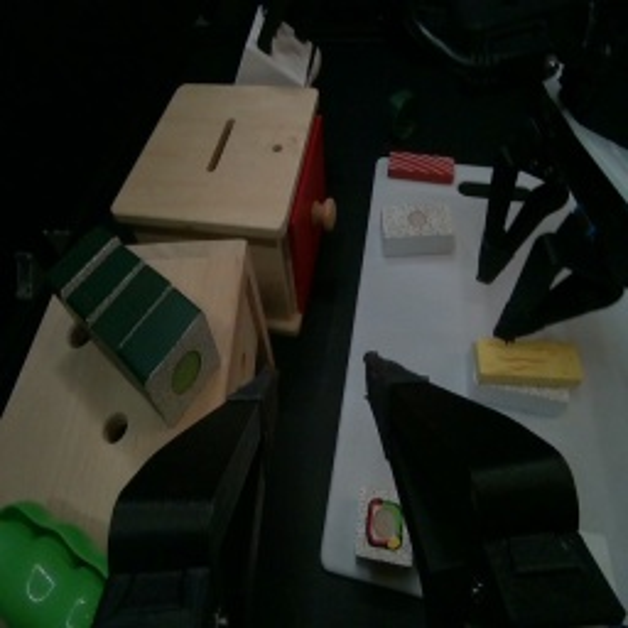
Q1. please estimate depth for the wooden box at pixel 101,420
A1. 7.7 in.

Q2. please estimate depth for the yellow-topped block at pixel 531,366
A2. 11.4 in.

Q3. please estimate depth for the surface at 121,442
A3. 7.4 in.

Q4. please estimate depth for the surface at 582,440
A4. 11.3 in.

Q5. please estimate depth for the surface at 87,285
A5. 7.4 in.

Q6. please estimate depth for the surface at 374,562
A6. 10.4 in.

